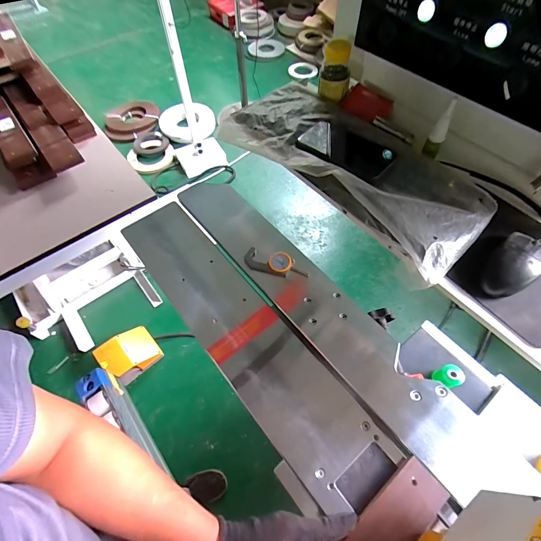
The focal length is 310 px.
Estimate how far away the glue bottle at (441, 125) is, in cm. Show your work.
Endpoints: (456, 99), (426, 156)
Real span ≈ 10.4 cm
Span in pixels = √((456 − 426)² + (156 − 99)²) = 64 px
Distance = focal length × real span / span in pixels = 310 × 10.4 / 64 = 50.4 cm
